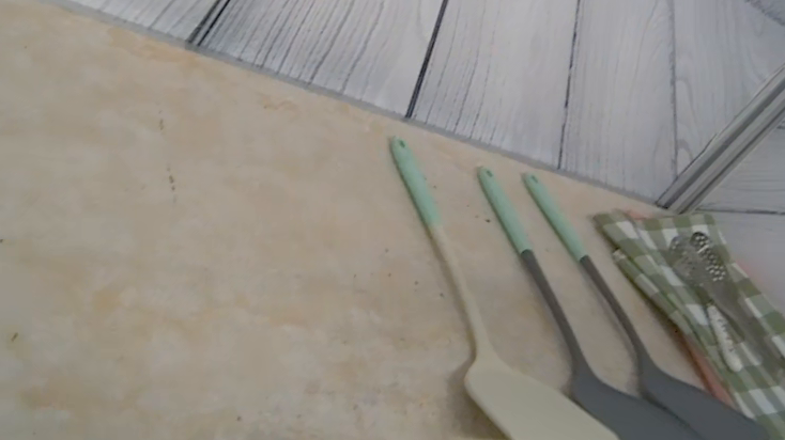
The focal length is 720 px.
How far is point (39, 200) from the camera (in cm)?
39.4
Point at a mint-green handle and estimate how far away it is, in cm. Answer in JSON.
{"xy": [557, 220], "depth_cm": 70.7}
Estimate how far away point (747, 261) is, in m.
0.883
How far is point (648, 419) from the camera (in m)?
0.517
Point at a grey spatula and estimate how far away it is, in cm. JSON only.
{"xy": [714, 421], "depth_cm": 55.7}
